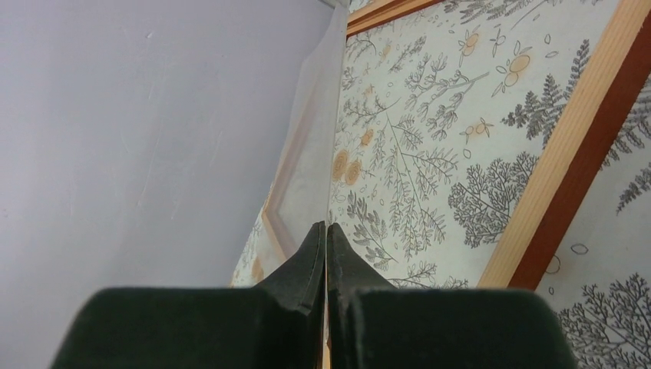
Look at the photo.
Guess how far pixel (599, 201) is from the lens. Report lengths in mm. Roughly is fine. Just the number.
140
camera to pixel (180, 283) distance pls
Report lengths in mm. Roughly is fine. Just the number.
722
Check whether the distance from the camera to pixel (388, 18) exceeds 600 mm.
no
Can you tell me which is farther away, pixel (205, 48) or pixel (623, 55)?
pixel (205, 48)
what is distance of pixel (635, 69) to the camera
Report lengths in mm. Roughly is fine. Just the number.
134
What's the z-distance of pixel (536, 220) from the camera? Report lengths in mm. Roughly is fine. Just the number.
142
